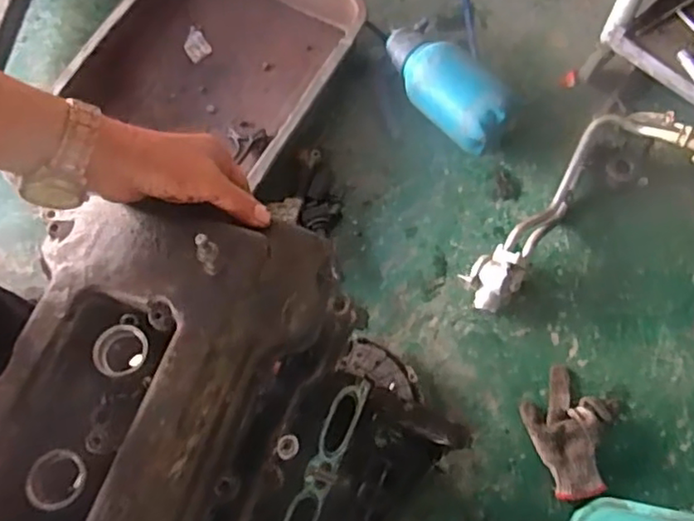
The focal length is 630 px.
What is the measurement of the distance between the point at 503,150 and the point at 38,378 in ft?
3.062

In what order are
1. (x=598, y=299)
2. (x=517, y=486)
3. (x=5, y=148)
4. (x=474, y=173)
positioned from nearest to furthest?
(x=5, y=148), (x=517, y=486), (x=598, y=299), (x=474, y=173)

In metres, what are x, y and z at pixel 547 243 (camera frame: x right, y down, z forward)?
(0.353, -0.030, 1.084)

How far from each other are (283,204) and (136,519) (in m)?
0.729

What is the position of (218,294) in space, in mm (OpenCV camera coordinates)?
(-87, 23, 434)

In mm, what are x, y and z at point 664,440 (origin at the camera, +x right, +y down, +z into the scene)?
(485, 276, 931)

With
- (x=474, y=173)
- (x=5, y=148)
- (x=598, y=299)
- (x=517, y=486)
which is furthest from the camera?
(x=474, y=173)

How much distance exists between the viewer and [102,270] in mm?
450

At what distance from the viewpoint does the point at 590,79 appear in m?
1.183

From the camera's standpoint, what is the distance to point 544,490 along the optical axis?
900mm

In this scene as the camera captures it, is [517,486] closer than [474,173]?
Yes

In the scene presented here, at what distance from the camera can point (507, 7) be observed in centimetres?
126.4

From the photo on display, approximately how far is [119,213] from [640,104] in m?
0.995

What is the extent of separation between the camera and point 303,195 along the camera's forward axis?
1.072 m

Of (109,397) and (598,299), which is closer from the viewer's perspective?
(109,397)

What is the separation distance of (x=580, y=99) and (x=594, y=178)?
18.9 cm

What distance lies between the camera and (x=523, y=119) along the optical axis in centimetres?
120.6

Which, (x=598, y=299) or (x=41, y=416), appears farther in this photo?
(x=598, y=299)

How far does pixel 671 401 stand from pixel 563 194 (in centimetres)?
37.3

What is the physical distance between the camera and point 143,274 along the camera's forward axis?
17.38 inches

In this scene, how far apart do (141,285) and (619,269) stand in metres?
0.836

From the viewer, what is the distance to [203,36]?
128.0 cm

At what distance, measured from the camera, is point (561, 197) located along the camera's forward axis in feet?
3.462
